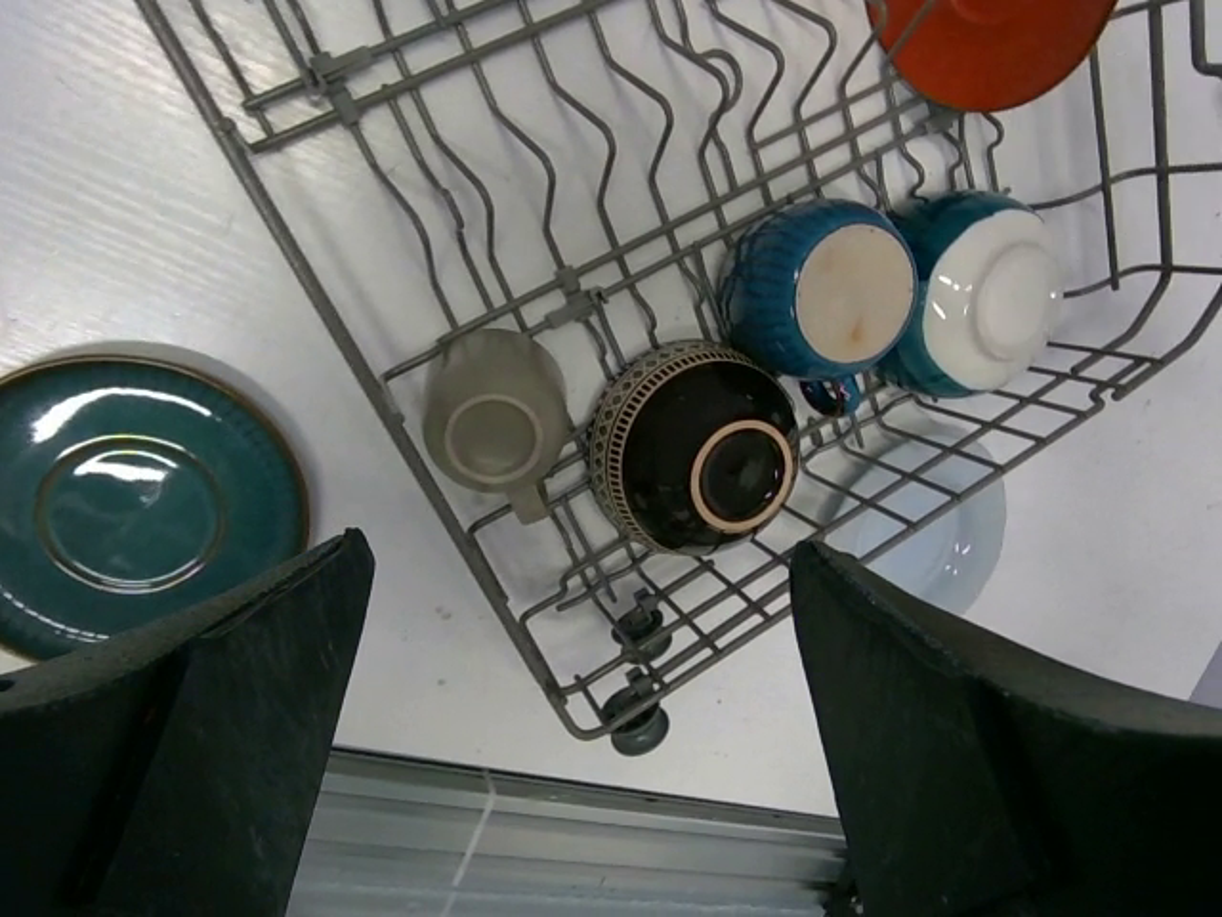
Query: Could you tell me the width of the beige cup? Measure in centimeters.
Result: 6.0
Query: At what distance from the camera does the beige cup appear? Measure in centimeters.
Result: 30.4
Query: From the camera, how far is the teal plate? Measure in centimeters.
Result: 31.3
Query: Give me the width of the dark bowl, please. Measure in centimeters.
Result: 9.7
